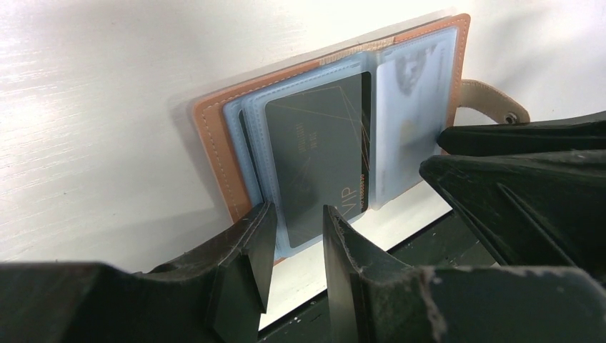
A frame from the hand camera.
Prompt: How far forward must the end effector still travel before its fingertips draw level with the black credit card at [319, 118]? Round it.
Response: 1 inch

